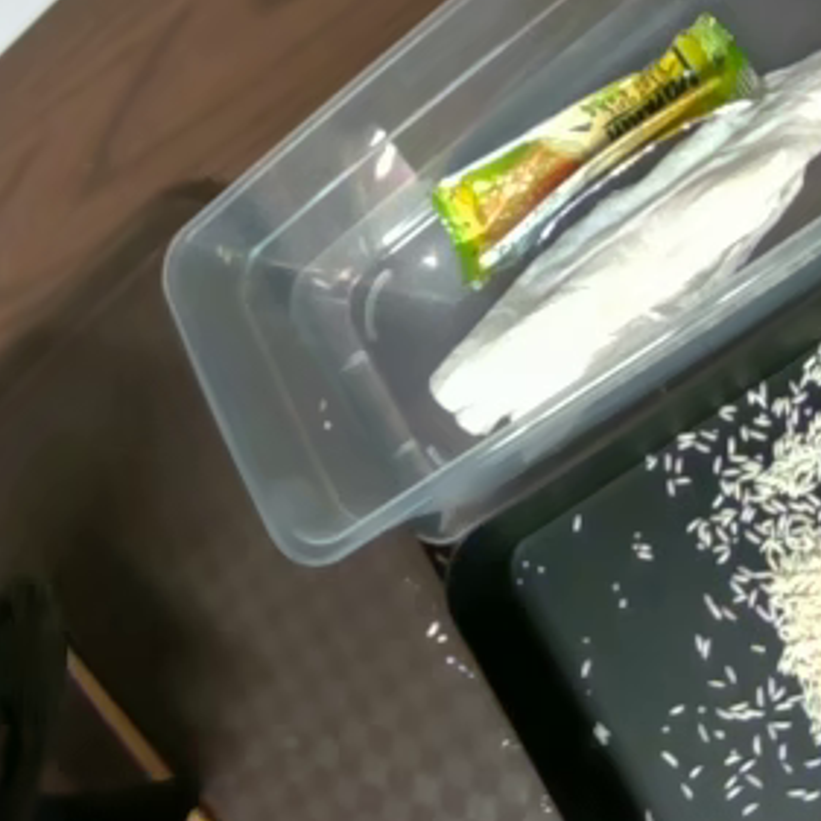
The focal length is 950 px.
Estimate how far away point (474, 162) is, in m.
0.381
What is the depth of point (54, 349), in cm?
48.9
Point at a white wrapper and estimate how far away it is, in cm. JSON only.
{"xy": [673, 232], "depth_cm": 34.8}
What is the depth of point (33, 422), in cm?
48.9
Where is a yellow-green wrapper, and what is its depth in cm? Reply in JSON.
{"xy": [498, 197], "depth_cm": 37.8}
